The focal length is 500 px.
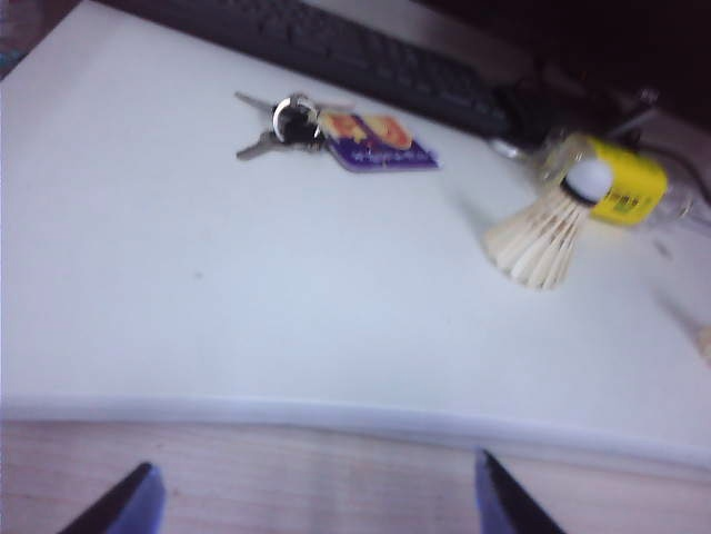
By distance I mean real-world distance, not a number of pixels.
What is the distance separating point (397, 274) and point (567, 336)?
11.9cm

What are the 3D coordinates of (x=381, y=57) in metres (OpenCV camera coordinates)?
(0.016, -0.196, 0.471)

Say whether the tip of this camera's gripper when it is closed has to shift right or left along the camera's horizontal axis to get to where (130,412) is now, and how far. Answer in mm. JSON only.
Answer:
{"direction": "left", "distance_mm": 75}

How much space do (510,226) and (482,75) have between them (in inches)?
11.73

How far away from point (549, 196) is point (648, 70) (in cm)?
27.2

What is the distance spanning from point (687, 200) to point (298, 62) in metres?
0.386

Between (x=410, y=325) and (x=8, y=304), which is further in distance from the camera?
(x=410, y=325)

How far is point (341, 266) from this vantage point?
0.279 metres

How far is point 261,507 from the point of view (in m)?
0.195

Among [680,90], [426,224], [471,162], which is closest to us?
[426,224]

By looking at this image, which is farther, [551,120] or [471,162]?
[551,120]

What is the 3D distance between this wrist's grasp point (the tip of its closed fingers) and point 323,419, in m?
0.122

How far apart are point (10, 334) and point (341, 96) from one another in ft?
1.069

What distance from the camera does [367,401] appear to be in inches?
8.75

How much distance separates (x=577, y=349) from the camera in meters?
0.315

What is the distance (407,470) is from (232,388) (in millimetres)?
92

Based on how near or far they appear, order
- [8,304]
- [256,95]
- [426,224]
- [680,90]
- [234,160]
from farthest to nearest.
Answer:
[680,90] > [256,95] > [426,224] > [234,160] > [8,304]

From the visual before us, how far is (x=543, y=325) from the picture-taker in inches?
12.57

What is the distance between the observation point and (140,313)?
8.14 inches

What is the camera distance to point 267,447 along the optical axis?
8.35 inches

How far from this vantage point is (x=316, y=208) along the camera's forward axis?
12.14 inches

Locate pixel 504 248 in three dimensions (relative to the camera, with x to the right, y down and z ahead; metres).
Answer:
(0.096, -0.013, 0.346)

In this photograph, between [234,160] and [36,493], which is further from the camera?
[234,160]

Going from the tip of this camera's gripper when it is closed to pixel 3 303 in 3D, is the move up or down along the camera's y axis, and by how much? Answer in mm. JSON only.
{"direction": "up", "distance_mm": 25}

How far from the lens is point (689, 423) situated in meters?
0.309

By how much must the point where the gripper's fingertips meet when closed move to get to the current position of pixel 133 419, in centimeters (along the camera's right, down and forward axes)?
(-7.5, 1.7, 9.0)

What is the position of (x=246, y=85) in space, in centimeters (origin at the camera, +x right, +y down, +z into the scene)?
(-9.0, -13.8, 38.2)
